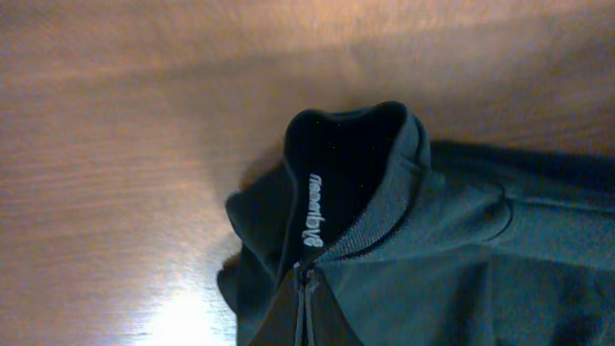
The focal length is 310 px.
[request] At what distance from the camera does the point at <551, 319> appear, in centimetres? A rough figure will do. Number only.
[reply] 27
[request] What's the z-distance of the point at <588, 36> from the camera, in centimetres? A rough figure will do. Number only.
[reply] 24
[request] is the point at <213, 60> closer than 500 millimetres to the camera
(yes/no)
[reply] Yes
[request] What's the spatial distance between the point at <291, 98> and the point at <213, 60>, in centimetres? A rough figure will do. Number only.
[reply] 7
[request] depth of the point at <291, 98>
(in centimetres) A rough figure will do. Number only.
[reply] 25
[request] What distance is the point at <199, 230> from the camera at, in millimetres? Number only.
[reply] 272
